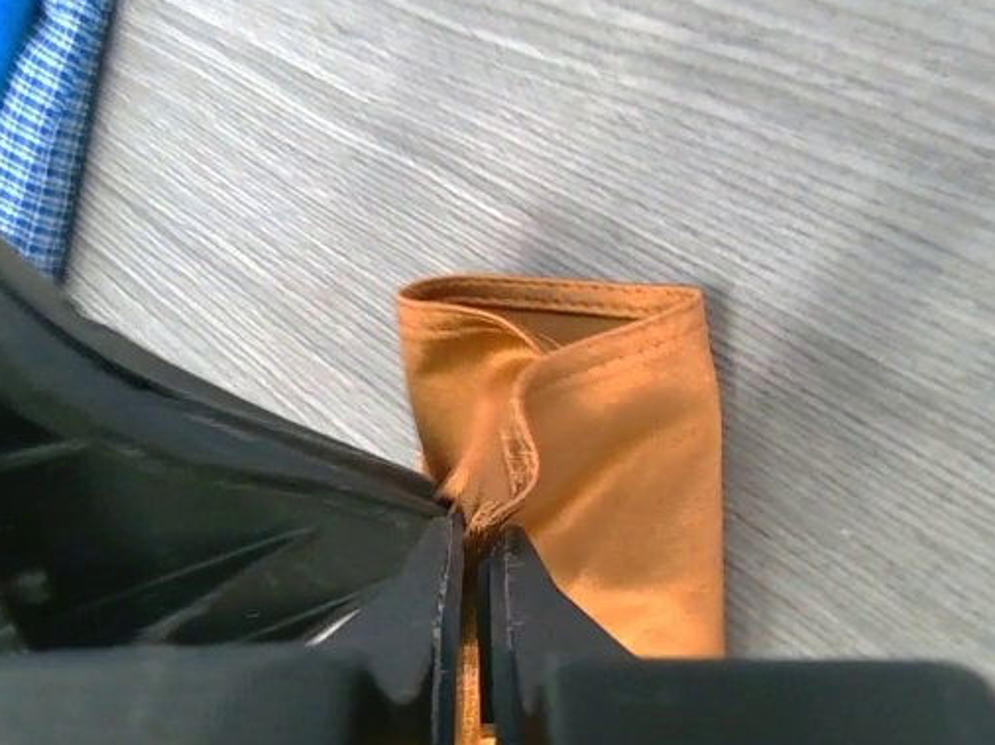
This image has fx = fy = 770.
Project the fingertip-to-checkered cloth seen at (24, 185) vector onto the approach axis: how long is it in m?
0.173 meters

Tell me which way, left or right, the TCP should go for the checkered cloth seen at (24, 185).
left

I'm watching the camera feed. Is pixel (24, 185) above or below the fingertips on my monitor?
above

